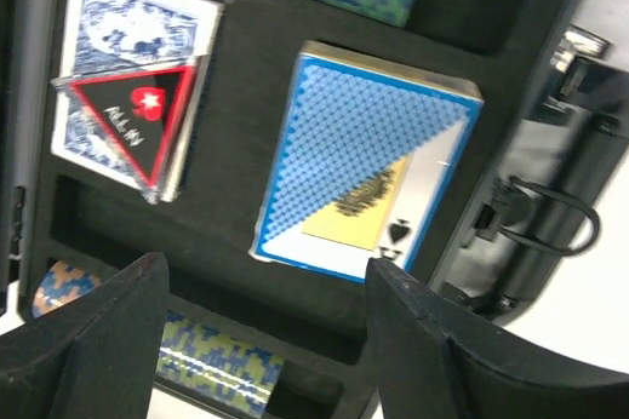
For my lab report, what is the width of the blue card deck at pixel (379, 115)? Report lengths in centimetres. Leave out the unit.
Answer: 6.6
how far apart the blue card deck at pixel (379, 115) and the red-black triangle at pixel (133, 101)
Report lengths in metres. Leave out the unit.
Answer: 0.103
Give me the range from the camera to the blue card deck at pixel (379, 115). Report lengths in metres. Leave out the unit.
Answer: 0.191
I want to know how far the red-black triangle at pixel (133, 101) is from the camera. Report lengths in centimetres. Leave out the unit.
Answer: 22.3
